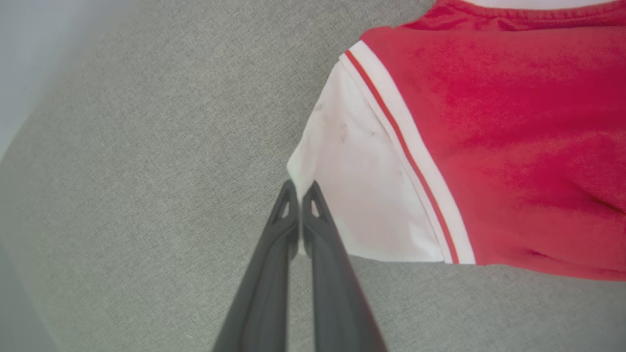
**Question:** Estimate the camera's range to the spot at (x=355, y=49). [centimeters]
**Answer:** 15.6 cm

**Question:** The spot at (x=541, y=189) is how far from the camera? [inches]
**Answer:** 5.9 in

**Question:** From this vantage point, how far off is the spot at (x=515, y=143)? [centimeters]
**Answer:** 15.3 cm

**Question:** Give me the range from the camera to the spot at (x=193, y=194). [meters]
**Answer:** 0.190 m

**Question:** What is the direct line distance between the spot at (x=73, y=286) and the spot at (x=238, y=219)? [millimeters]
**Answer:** 196 mm

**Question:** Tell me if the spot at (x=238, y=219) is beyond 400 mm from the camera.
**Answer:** no

